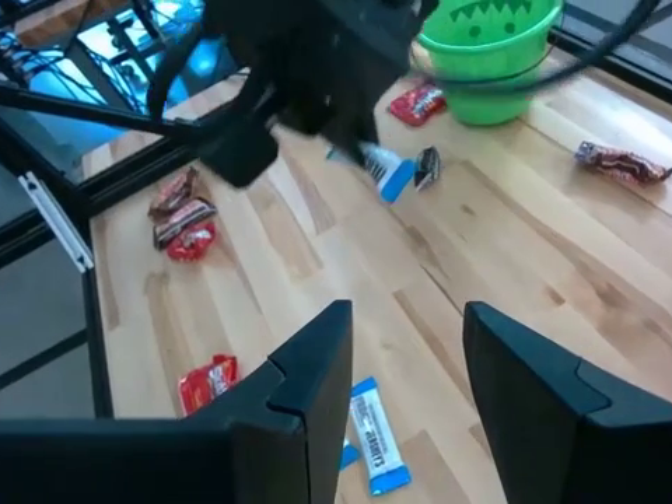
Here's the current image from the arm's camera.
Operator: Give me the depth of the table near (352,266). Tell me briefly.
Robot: 20.4 inches, roughly.
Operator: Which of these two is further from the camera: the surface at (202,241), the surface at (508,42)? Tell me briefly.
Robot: The surface at (202,241), it's more distant.
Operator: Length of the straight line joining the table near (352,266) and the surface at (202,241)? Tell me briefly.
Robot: Approximately 7.9 inches.
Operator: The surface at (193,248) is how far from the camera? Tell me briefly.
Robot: 23.4 inches or so.
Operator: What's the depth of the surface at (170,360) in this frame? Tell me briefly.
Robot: The surface at (170,360) sits about 20.6 inches away.
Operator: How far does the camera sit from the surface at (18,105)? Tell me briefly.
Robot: 23.7 inches or so.
